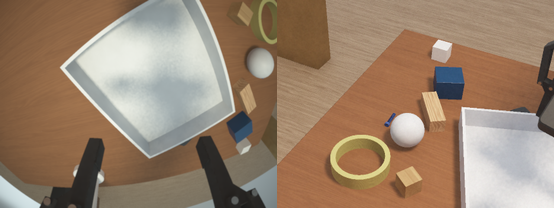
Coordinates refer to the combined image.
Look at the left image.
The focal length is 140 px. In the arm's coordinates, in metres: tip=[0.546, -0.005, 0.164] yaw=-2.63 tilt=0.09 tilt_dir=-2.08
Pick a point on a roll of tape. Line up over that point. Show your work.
Roll of tape: pixel (257, 20)
Going straight down, the gripper lands at: (138, 74)
Gap right in the picture ≈ 0.203 m
Gap up in the picture ≈ 0.115 m
Picture right, in the arm's axes = (cos(yaw), sin(yaw)) = (cos(-2.63), sin(-2.63)) = (-0.872, -0.490)
Picture up, in the arm's axes = (-sin(yaw), cos(yaw)) = (0.490, -0.872)
Move = gap right * picture right + gap up * picture up = 0.203 * (-0.872, -0.490) + 0.115 * (0.490, -0.872) = (-0.121, -0.200) m
Goal = tip + move = (0.546, -0.005) + (-0.121, -0.200) = (0.425, -0.205) m
Length of the move = sqrt((-0.121)^2 + (-0.200)^2) = 0.234 m
Already lined up (within 0.02 m)? 0.234 >= 0.02, so no
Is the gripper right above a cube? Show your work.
Cube: pixel (239, 13)
Going straight down, the gripper lands at: (138, 74)
Gap right in the picture ≈ 0.150 m
Gap up in the picture ≈ 0.113 m
Picture right, in the arm's axes = (cos(yaw), sin(yaw)) = (cos(-2.63), sin(-2.63)) = (-0.872, -0.490)
Picture up, in the arm's axes = (-sin(yaw), cos(yaw)) = (0.490, -0.872)
Move = gap right * picture right + gap up * picture up = 0.150 * (-0.872, -0.490) + 0.113 * (0.490, -0.872) = (-0.075, -0.172) m
Goal = tip + move = (0.546, -0.005) + (-0.075, -0.172) = (0.471, -0.177) m
Length of the move = sqrt((-0.075)^2 + (-0.172)^2) = 0.188 m
Lined up (within 0.02 m)? 0.188 >= 0.02, so no
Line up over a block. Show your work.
Block: pixel (244, 95)
Going straight down, the gripper lands at: (138, 74)
Gap right in the picture ≈ 0.206 m
Gap up in the picture ≈ -0.030 m
Picture right, in the arm's axes = (cos(yaw), sin(yaw)) = (cos(-2.63), sin(-2.63)) = (-0.872, -0.490)
Picture up, in the arm's axes = (-sin(yaw), cos(yaw)) = (0.490, -0.872)
Move = gap right * picture right + gap up * picture up = 0.206 * (-0.872, -0.490) + (-0.030) * (0.490, -0.872) = (-0.194, -0.075) m
Goal = tip + move = (0.546, -0.005) + (-0.194, -0.075) = (0.352, -0.080) m
Length of the move = sqrt((-0.194)^2 + (-0.075)^2) = 0.208 m
Already lined up (within 0.02 m)? 0.208 >= 0.02, so no
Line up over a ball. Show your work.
Ball: pixel (260, 63)
Going straight down, the gripper lands at: (138, 74)
Gap right in the picture ≈ 0.201 m
Gap up in the picture ≈ 0.043 m
Picture right, in the arm's axes = (cos(yaw), sin(yaw)) = (cos(-2.63), sin(-2.63)) = (-0.872, -0.490)
Picture up, in the arm's axes = (-sin(yaw), cos(yaw)) = (0.490, -0.872)
Move = gap right * picture right + gap up * picture up = 0.201 * (-0.872, -0.490) + 0.043 * (0.490, -0.872) = (-0.154, -0.136) m
Goal = tip + move = (0.546, -0.005) + (-0.154, -0.136) = (0.392, -0.141) m
Length of the move = sqrt((-0.154)^2 + (-0.136)^2) = 0.205 m
Already lined up (within 0.02 m)? 0.205 >= 0.02, so no
